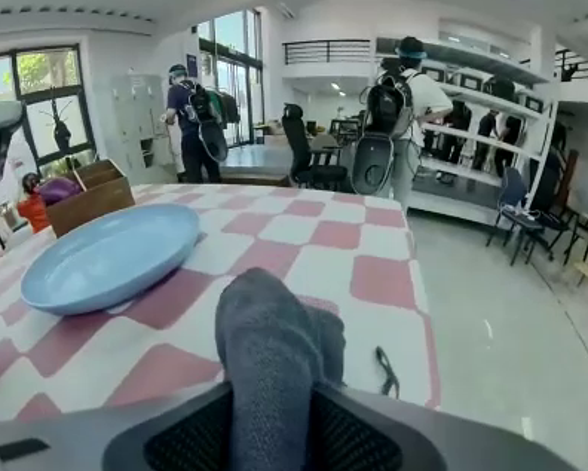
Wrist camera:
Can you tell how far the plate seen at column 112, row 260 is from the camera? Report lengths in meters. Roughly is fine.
about 0.25 meters

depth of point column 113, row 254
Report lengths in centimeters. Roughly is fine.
about 27 centimeters

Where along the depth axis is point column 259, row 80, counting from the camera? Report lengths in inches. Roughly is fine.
about 229 inches

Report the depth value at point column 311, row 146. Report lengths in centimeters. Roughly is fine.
about 274 centimeters

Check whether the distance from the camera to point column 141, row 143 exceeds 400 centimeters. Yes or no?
no

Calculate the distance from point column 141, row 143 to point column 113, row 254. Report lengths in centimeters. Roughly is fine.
about 335 centimeters

